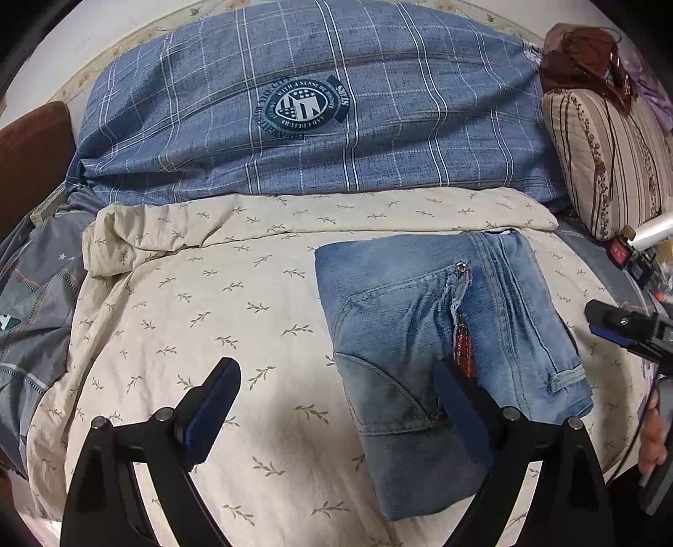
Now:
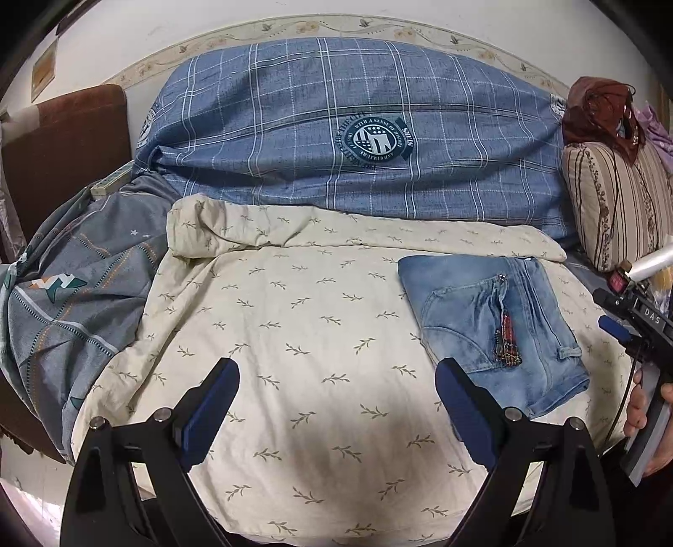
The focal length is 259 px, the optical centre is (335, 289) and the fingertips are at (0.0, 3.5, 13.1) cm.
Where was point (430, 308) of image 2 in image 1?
[343, 324]
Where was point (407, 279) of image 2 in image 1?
[320, 280]
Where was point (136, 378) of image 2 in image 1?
[61, 415]
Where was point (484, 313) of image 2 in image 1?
[424, 333]
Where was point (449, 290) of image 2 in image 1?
[375, 293]
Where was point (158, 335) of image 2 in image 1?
[77, 367]
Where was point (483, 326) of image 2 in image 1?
[420, 356]
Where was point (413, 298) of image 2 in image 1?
[325, 307]
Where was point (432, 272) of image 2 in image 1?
[352, 267]
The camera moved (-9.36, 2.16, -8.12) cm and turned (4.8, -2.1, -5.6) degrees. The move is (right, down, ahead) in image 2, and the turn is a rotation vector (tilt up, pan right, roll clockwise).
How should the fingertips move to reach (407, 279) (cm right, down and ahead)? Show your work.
Match in image 1: (320, 280)
Lens distortion: small
With the camera's turn undone = (320, 280) rotated by (-4.8, 2.1, 5.6) degrees = (329, 301)
Shift in x = 329 - 407 = -78 px
Pixels from centre = 329 - 335 = -6 px
Depth = (focal length * move right - pixels from centre * move ahead) / shift = (259 * (-9.36) - (-6) * (-8.12)) / (-78) = (-2424.24 - 48.72) / (-78) = -2472.96 / (-78) = 31.7 cm
Right of the camera ≈ 9.1 cm
Down from the camera ≈ -1.2 cm
From the fingertips = (right, down, depth) - fingertips = (9.1, -1.2, 31.7) - (0.0, 3.5, 13.1) = (9.1, -4.7, 18.6) cm
Is that point where the fingertips would close? no
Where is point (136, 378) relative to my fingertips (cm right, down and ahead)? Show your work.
Match in image 1: (61, 415)
Lens distortion: too large to triangulate
Depth by eye ≈ 21.1 cm
Right of the camera ≈ -22.1 cm
Down from the camera ≈ 10.0 cm
From the fingertips = (right, down, depth) - fingertips = (-22.1, 10.0, 21.1) - (0.0, 3.5, 13.1) = (-22.1, 6.5, 8.0) cm
Is that point where the fingertips would close? no
